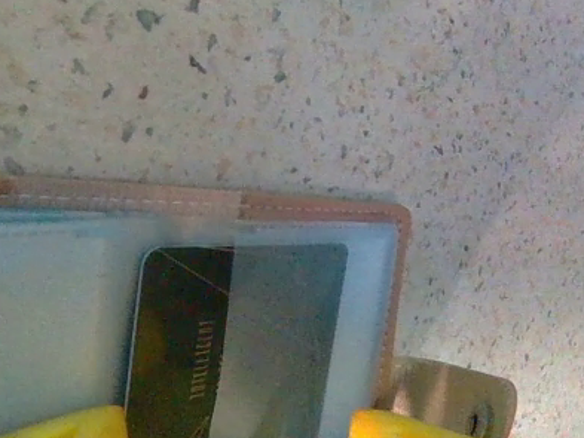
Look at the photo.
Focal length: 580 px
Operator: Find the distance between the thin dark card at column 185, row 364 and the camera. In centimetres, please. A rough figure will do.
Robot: About 10 centimetres.
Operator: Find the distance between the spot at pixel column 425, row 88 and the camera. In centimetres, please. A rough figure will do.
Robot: About 15 centimetres.
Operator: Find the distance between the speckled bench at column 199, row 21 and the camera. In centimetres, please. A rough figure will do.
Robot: About 10 centimetres.
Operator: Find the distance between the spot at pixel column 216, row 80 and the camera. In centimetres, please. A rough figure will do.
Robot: About 10 centimetres.
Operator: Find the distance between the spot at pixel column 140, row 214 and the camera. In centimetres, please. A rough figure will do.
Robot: About 9 centimetres.
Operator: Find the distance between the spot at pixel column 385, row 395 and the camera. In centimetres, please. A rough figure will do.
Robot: About 15 centimetres.
